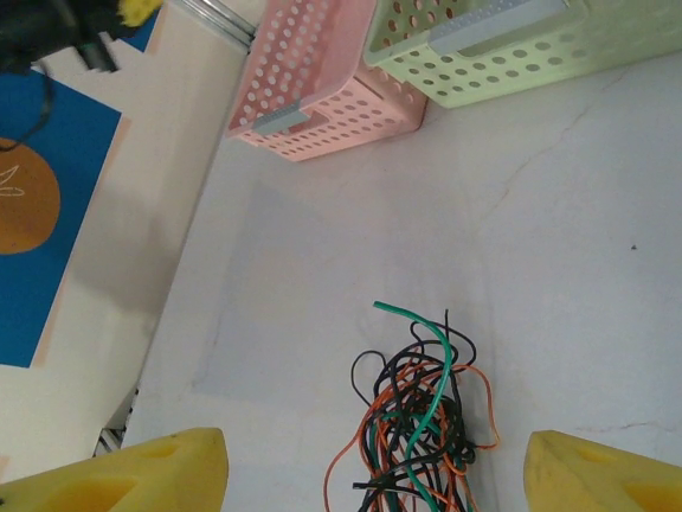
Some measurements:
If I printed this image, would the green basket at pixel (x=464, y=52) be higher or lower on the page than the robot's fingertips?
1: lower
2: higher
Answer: 2
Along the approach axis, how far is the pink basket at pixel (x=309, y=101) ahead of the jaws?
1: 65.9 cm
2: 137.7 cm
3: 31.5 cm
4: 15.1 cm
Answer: 3
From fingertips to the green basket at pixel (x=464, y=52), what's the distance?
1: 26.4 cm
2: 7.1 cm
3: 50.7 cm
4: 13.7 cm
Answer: 1
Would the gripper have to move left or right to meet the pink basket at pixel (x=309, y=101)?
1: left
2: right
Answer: 1
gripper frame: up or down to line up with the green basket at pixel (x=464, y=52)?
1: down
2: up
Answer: 2
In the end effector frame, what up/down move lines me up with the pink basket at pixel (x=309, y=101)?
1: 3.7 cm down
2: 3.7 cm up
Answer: 2
